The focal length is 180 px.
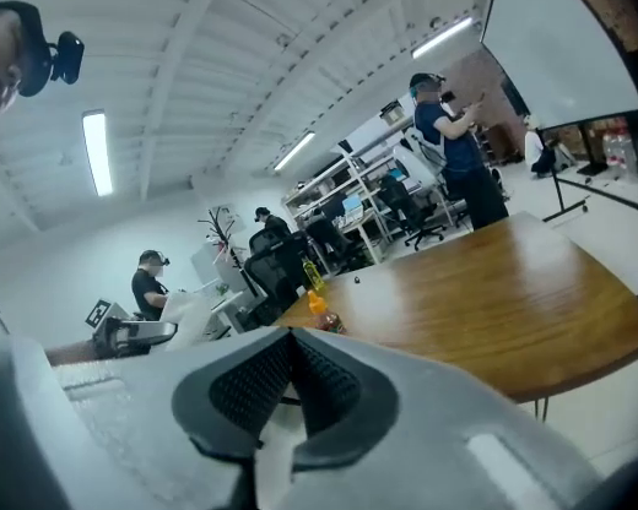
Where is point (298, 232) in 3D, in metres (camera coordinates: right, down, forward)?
(-0.148, -0.167, 1.354)

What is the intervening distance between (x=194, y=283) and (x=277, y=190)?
290.7 centimetres

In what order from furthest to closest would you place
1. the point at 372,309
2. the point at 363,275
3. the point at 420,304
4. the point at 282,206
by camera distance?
the point at 282,206 → the point at 363,275 → the point at 372,309 → the point at 420,304

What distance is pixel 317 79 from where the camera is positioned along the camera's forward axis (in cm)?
211.2

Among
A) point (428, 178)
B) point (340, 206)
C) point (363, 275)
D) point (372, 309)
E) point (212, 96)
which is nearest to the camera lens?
point (372, 309)

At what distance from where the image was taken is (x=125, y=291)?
5.230 feet

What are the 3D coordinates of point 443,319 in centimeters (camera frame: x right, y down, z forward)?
(26.2, 13.8, 35.5)

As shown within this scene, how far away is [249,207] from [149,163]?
2.016m

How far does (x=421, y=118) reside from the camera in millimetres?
989

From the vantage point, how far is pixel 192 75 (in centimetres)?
107.0

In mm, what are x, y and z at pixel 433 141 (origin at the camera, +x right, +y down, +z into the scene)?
(791, -726, 1022)

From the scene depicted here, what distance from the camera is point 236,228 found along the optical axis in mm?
3014

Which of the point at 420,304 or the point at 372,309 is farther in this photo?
the point at 372,309

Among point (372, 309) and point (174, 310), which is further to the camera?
point (372, 309)

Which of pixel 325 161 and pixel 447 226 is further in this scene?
pixel 325 161

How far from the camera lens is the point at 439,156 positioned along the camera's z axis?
1.051 m

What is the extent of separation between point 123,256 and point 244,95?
8.910 ft

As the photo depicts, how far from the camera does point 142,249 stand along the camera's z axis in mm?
1887

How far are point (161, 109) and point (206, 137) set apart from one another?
1080 mm

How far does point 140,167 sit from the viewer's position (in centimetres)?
159.5

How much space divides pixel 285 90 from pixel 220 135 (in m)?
1.160

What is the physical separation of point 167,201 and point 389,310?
131.26 inches

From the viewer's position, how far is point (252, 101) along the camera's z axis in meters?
1.925
